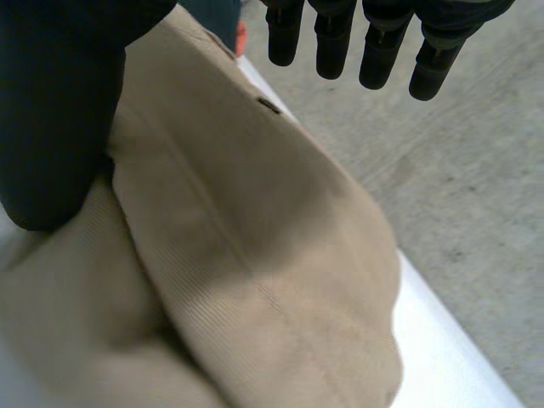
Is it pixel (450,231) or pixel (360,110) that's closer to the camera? pixel (450,231)
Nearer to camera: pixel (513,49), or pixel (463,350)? pixel (463,350)
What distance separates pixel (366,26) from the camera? ~0.709 m
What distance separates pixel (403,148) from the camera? ~0.655 m
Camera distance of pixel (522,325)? ~0.542 m
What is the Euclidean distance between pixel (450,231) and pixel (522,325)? ~0.181 m
